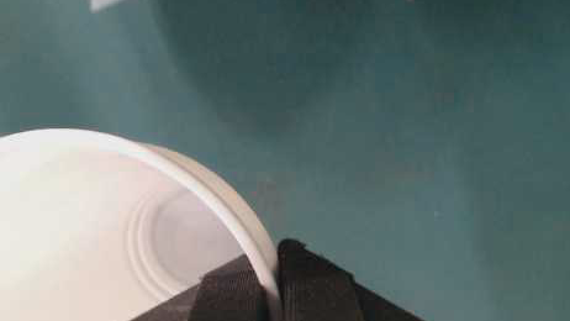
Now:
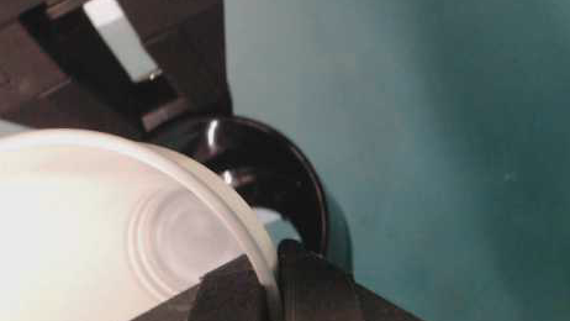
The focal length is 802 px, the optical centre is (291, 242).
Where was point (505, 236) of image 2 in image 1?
[556, 29]
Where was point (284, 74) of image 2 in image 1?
out of view
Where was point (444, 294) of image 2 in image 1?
[468, 104]
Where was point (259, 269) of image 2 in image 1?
moved
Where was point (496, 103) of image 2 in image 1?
out of view
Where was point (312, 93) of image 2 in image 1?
out of view
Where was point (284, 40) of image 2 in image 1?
out of view
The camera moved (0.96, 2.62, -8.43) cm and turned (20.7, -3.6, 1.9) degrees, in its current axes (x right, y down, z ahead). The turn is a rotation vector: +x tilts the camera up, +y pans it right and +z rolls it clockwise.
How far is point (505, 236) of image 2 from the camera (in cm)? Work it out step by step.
In image 1: (556, 29)
Lens distortion: small
Corrected for the turn = (556, 29) rotated by (-20.7, 3.6, -1.9) degrees = (602, 313)
Parallax in x = 602 - 505 = 97 px
Pixels from centre = 602 - 291 = 311 px
Depth = (focal length · move right - pixels from centre · move ahead) / parallax = (802 · 0.96 - 311 · (-8.43)) / 97 = (769.92 - (-2621.73)) / 97 = 3391.65 / 97 = 35.0 cm
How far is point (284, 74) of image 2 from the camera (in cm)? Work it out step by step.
In image 1: out of view, so can't triangulate
Depth by eye ≈ 37.3 cm
